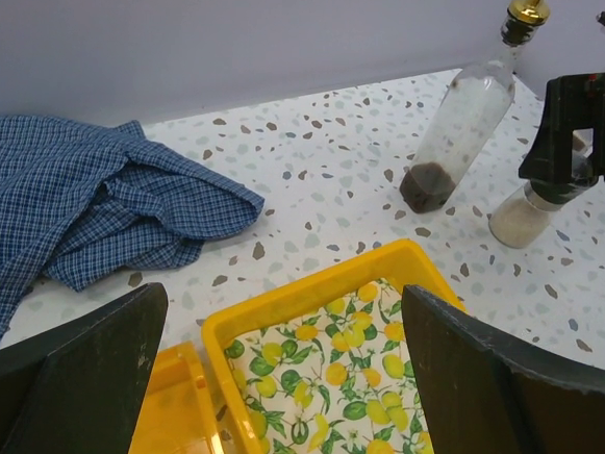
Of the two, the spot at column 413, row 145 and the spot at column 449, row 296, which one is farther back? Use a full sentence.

Of the spot at column 413, row 145 and the spot at column 449, row 296, the one with the larger depth is the spot at column 413, row 145.

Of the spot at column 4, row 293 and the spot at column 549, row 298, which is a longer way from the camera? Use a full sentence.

Of the pair the spot at column 4, row 293 and the spot at column 549, row 298, the one farther out is the spot at column 549, row 298.

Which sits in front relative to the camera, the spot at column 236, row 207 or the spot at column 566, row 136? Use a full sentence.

Looking at the spot at column 236, row 207 and the spot at column 566, row 136, what sits nearer the lens is the spot at column 566, row 136.

